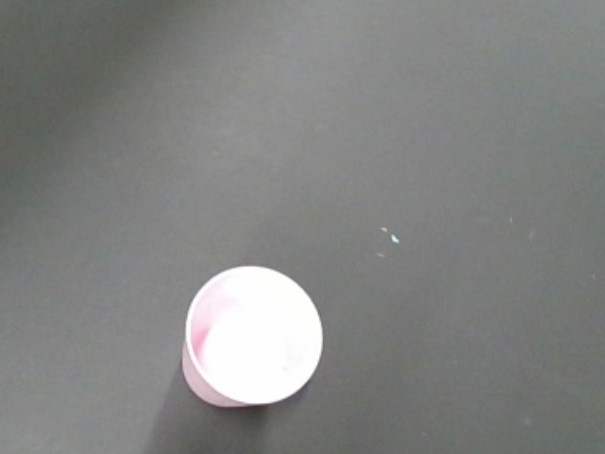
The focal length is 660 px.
Estimate the distance from the camera to the spot at [58, 436].
(a) 15 inches (b) 27 inches
a
Need depth of the spot at [575, 335] from the camera.
(a) 12 inches (b) 20 inches
b
From where this photo was taken, how far away is the spot at [360, 387]?
(a) 12 inches (b) 17 inches
b
Estimate the distance from the camera to the spot at [541, 171].
(a) 35 inches (b) 23 inches (c) 53 inches
b
